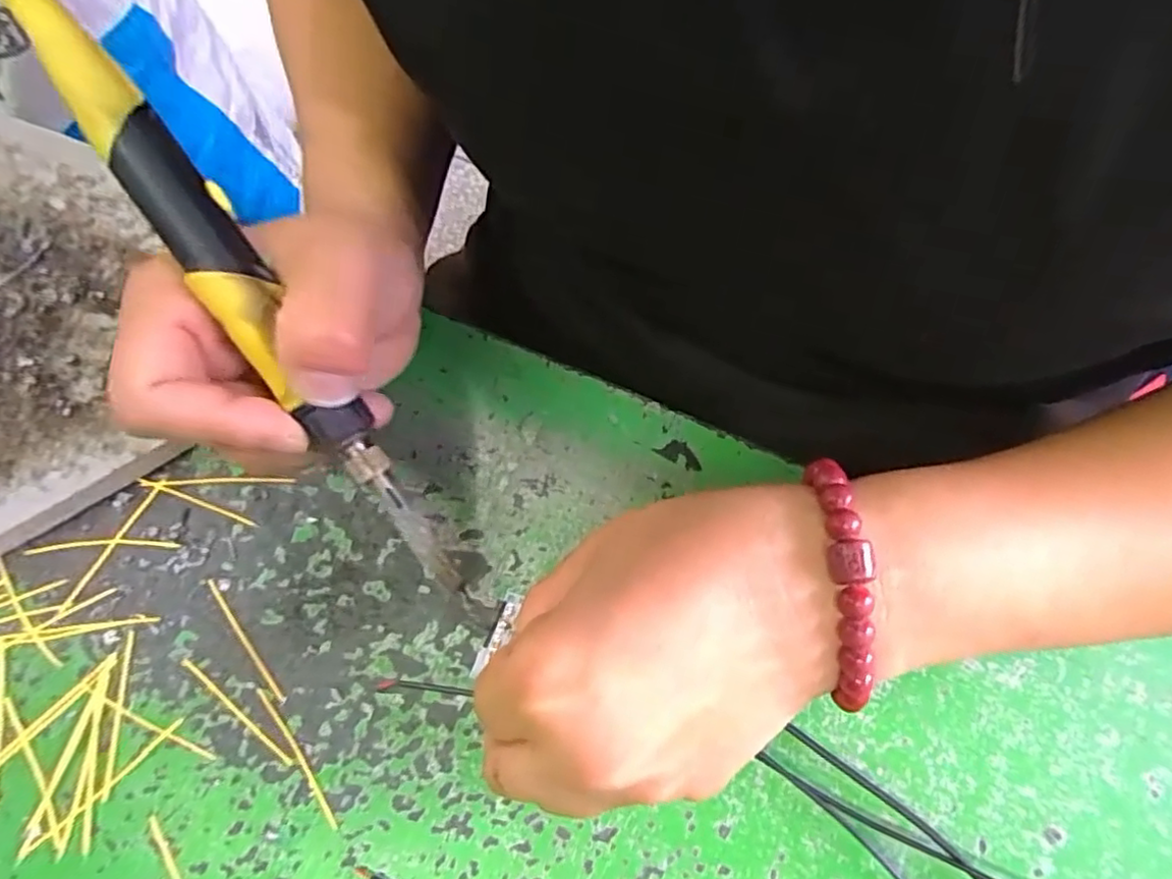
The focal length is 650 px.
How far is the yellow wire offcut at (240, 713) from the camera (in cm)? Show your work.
Opposite edges: (182, 660), (291, 765)
True size ≈ 4.9 cm
Size in the image = sqrt((291 - 182)^2 + (765 - 660)^2) = 151 px
Depth = focal length * true size / size in the image = 650 * 4.9 / 151 = 21.1 cm
